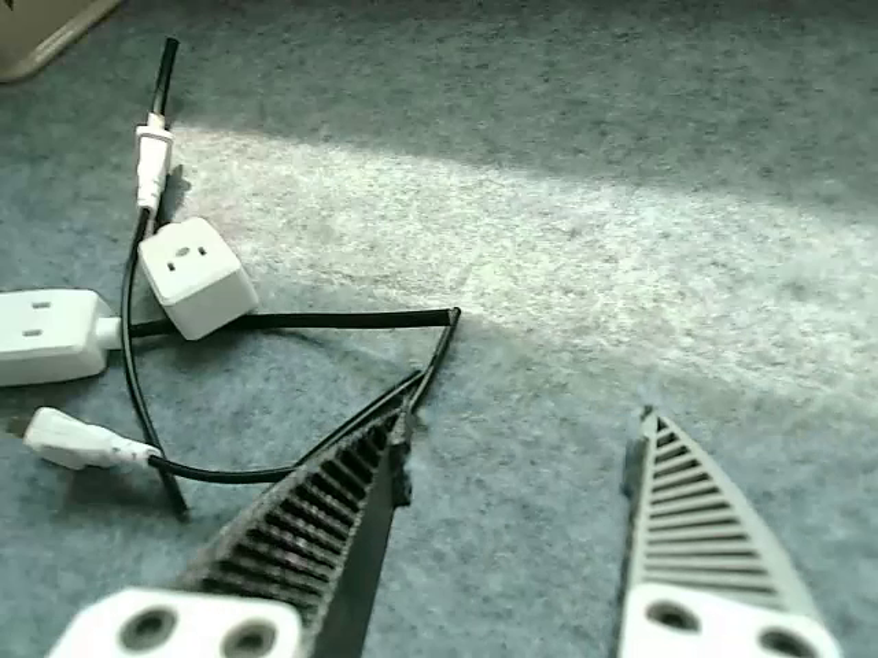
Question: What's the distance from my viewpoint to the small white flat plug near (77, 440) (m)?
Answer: 0.190

